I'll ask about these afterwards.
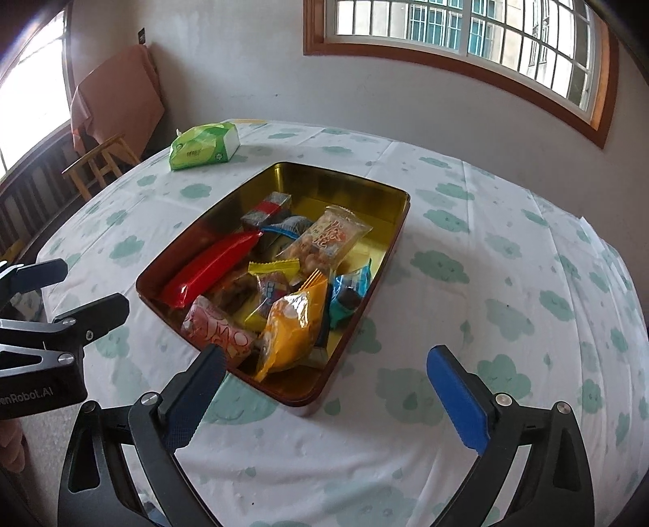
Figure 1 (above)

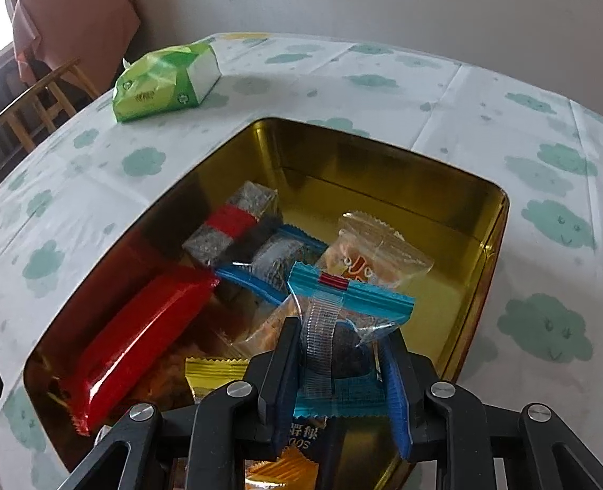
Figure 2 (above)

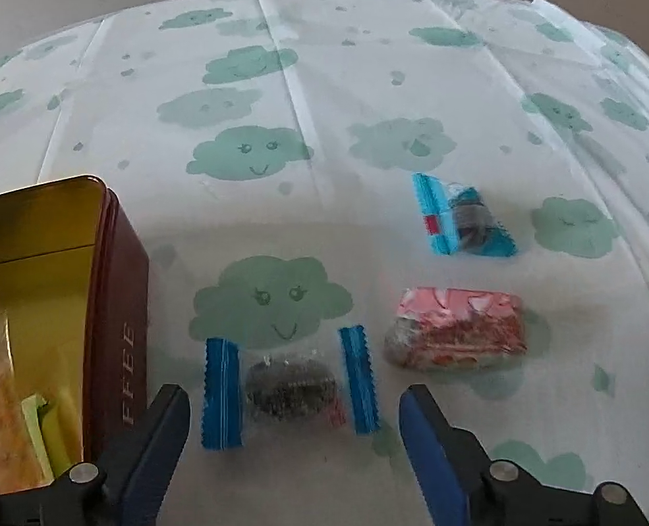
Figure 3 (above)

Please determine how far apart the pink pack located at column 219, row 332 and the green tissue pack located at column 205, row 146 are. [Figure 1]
399 millimetres

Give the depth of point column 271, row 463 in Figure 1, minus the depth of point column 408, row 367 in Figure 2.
46 millimetres

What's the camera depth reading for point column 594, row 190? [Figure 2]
201 millimetres

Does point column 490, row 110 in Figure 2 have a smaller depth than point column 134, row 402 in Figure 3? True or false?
False

